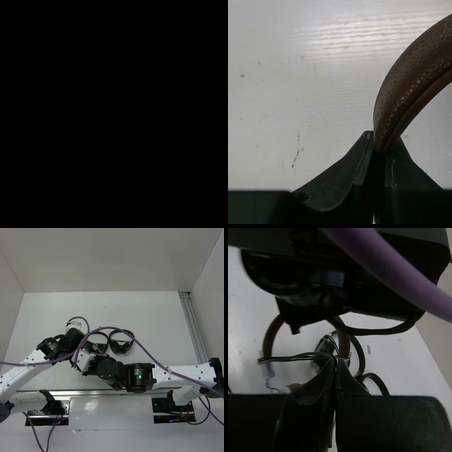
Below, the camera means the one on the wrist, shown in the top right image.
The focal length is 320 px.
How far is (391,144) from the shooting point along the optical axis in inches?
4.40

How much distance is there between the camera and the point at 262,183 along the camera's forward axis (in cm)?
38.9

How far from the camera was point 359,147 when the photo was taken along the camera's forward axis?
12.1 cm

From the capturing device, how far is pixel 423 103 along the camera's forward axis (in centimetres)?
10.4

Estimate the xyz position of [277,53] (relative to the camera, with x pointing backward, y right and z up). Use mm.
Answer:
(-346, -65, 62)

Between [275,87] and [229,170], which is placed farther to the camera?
[229,170]

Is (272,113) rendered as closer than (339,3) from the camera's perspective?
No

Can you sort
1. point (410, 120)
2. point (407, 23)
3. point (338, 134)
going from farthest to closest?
point (338, 134), point (407, 23), point (410, 120)

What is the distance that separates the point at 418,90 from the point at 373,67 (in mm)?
213

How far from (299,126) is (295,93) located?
0.036 metres

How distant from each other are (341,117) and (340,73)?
0.045 m

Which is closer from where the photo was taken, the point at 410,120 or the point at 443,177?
the point at 410,120

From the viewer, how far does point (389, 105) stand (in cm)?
10.9

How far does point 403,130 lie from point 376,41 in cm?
21.0

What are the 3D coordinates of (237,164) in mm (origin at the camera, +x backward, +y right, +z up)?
(-395, -118, -61)

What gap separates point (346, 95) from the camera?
328mm

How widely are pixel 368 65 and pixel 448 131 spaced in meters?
0.103

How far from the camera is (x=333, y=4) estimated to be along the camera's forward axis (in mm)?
313

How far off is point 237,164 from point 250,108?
7.2 cm

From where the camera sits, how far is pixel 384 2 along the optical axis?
0.295 meters

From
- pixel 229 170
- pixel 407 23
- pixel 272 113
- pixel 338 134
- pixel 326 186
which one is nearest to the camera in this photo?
pixel 326 186

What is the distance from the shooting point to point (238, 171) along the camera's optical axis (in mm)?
397

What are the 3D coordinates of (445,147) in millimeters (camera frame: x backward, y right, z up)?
(-304, 105, -36)
